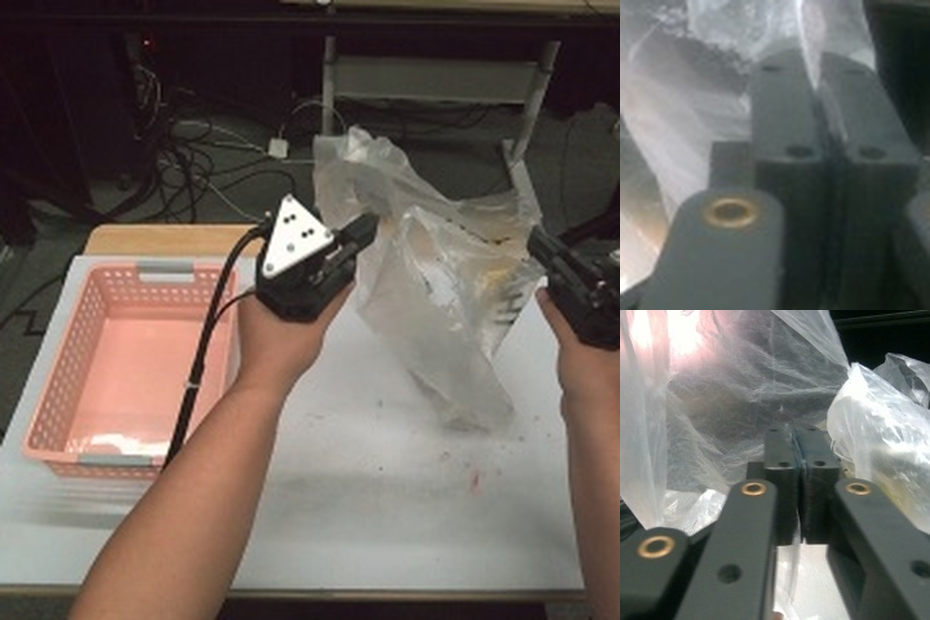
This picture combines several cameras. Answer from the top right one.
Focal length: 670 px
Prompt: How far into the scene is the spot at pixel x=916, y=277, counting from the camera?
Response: 2.8 inches.

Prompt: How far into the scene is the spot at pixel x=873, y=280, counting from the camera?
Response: 3.3 inches.

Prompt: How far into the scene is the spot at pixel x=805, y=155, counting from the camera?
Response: 3.4 inches.

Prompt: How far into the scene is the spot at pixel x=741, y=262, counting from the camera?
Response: 2.7 inches.

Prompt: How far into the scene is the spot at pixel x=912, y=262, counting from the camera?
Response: 2.9 inches.

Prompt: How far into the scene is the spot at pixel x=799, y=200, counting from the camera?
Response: 3.3 inches.

